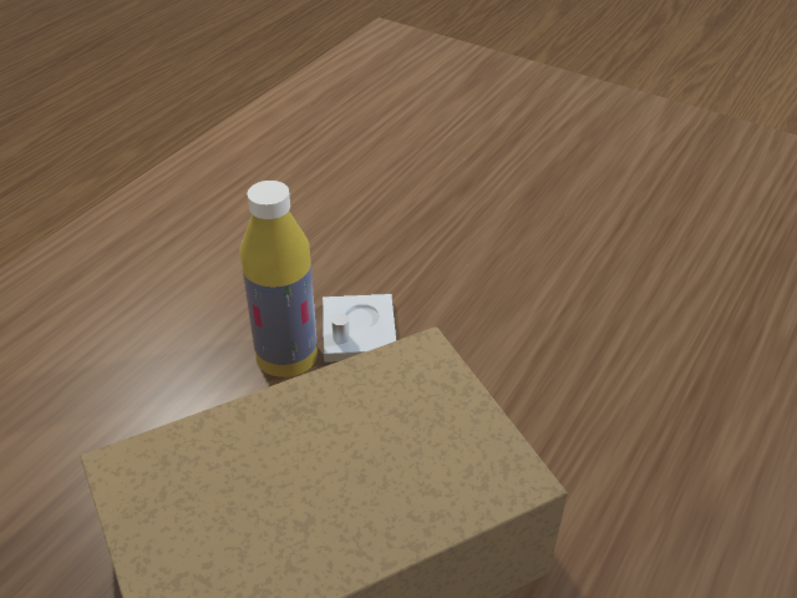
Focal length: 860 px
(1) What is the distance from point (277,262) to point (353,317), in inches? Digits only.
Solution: 5.5
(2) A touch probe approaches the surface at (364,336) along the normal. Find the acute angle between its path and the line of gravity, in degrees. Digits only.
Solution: 0
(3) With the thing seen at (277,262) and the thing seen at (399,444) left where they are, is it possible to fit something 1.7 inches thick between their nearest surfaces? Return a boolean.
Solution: true
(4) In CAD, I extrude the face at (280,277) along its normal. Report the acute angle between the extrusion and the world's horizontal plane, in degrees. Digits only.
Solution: 0
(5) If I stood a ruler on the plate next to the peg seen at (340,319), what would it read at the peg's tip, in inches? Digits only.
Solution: 0.9
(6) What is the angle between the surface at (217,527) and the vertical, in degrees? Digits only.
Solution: 90
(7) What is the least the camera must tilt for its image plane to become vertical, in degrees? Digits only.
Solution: 42
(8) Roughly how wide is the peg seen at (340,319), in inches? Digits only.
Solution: 0.6
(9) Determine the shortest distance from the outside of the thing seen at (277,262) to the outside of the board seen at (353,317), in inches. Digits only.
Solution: 0.2
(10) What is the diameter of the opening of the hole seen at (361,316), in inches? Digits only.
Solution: 1.2
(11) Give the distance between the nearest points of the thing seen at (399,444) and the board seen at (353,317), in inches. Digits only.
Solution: 2.5
